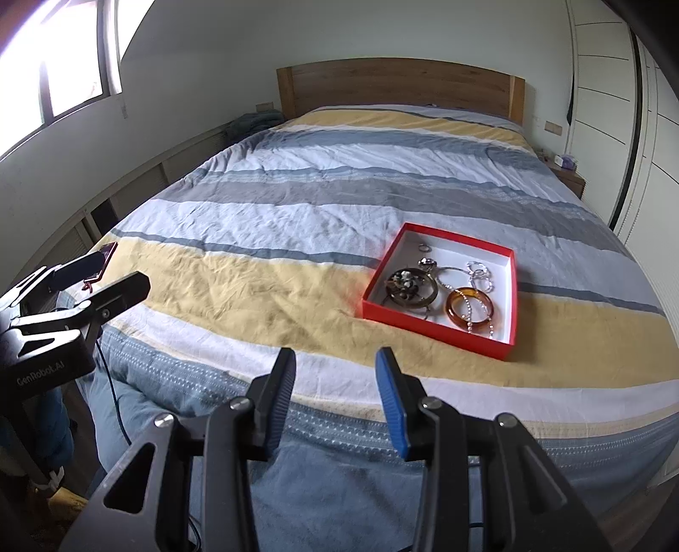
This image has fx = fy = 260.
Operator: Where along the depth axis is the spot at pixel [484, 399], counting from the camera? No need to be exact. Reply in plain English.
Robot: The z-distance from the camera to the spot at pixel [484, 399] is 24cm.
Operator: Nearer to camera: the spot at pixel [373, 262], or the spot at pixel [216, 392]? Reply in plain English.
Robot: Comparing how far the spot at pixel [373, 262] and the spot at pixel [216, 392] are from the camera, the nearer is the spot at pixel [216, 392].
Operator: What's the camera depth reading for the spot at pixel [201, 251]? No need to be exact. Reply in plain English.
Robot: Looking through the camera, the spot at pixel [201, 251] is about 49cm away.
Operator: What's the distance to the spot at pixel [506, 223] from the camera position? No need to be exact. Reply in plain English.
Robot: In camera coordinates, the spot at pixel [506, 223] has a depth of 48cm.
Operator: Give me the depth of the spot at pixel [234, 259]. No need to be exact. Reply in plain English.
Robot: The spot at pixel [234, 259] is at a depth of 46cm.
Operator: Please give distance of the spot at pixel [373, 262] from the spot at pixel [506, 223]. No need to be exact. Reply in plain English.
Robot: The Euclidean distance from the spot at pixel [373, 262] to the spot at pixel [506, 223] measures 34cm.
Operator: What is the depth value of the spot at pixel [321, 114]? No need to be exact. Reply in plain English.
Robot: The distance between the lens and the spot at pixel [321, 114] is 138cm.
